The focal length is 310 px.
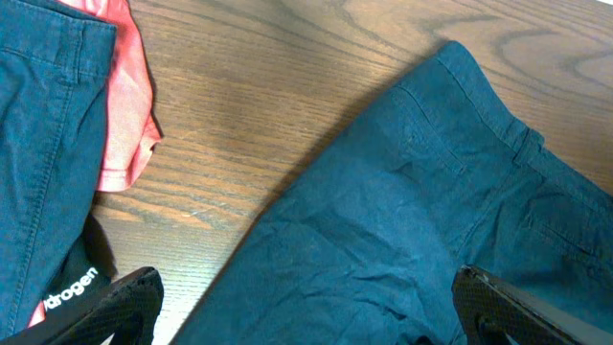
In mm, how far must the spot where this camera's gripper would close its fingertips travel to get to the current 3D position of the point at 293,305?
211

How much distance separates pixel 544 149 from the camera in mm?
365

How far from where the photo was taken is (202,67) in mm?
298

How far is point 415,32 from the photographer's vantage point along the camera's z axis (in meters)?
0.35

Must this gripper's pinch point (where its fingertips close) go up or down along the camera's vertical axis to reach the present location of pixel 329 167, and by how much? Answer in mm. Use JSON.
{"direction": "up", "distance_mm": 40}

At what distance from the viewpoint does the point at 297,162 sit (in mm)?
306

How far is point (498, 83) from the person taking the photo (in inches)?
14.45

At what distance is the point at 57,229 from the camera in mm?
224

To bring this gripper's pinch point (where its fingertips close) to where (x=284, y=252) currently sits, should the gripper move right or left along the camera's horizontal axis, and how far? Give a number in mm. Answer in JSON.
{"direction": "left", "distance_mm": 22}

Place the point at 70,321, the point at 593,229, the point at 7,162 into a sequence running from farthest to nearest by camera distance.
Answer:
the point at 593,229 > the point at 7,162 > the point at 70,321

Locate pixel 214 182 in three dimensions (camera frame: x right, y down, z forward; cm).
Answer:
(-8.8, 0.9, 28.7)

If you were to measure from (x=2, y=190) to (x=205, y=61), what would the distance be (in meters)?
0.18

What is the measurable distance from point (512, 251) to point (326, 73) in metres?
0.28

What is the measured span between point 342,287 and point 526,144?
0.27 meters

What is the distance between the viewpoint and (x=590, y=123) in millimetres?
389

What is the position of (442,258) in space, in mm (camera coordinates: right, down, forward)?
(139, 89, 323)

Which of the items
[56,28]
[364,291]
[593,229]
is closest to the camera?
[56,28]

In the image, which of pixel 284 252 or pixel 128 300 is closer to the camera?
pixel 128 300

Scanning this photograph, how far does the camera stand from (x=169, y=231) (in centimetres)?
27.5

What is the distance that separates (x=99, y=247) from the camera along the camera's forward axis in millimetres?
261

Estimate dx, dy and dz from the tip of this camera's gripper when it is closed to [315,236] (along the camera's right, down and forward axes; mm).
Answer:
(7, 26, 202)

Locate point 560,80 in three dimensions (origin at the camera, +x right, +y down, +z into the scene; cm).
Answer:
(31.7, -11.6, 38.7)

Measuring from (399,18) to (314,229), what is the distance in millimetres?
254

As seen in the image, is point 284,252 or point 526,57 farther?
point 526,57

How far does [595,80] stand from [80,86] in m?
0.57

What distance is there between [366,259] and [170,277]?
181 millimetres

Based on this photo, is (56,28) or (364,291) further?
(364,291)
